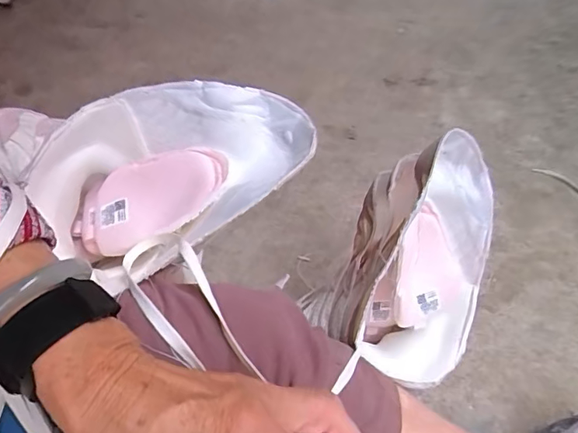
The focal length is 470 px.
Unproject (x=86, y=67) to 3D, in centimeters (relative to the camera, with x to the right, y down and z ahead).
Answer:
(-47.8, -35.1, 109.1)

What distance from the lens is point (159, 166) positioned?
0.401m

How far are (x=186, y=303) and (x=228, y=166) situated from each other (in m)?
0.123

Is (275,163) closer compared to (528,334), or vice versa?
(275,163)

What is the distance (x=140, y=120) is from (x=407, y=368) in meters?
0.346

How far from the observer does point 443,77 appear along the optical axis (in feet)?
3.420

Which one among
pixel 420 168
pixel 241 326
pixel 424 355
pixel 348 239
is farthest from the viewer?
pixel 348 239

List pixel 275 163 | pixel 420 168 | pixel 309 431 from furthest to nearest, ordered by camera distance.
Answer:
pixel 420 168 > pixel 275 163 > pixel 309 431

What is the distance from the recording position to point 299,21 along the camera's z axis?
44.36 inches

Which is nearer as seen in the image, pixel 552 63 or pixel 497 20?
pixel 552 63

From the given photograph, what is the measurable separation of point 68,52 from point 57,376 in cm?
109.1

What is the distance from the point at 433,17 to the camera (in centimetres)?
114.9

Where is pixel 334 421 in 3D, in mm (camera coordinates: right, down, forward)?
(22, 101, 235)

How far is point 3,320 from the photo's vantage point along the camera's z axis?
20.0 centimetres

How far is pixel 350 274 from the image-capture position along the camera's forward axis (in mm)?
467

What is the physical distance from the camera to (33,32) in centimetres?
114.0

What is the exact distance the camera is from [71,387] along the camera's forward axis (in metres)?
0.195

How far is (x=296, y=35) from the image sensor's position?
114.9cm

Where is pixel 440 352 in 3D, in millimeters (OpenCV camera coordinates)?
(151, 137, 487)

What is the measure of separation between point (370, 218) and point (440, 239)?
75 millimetres

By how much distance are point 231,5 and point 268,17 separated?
11.7 centimetres

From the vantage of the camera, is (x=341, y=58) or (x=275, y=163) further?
(x=341, y=58)

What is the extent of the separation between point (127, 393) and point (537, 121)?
0.962 m
